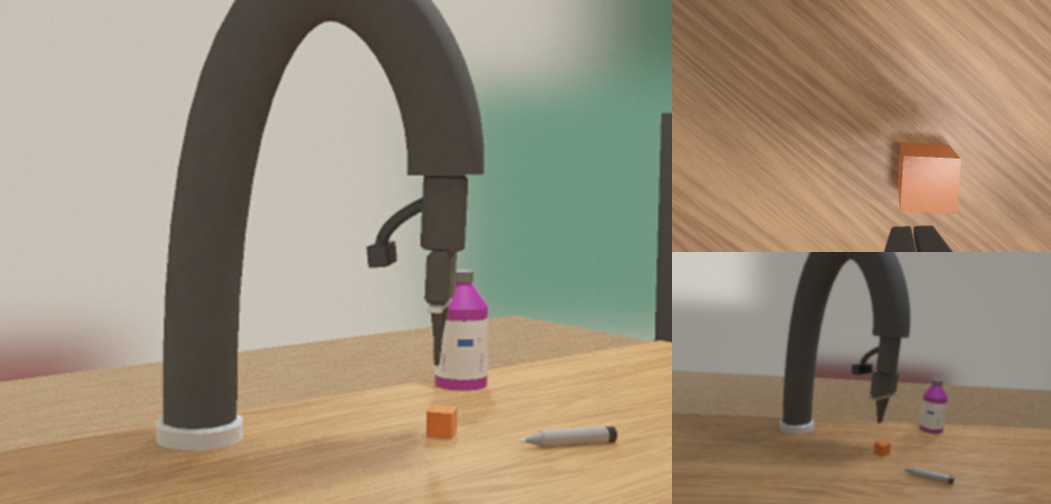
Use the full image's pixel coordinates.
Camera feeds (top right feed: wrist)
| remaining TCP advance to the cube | 0.050 meters |
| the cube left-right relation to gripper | right |
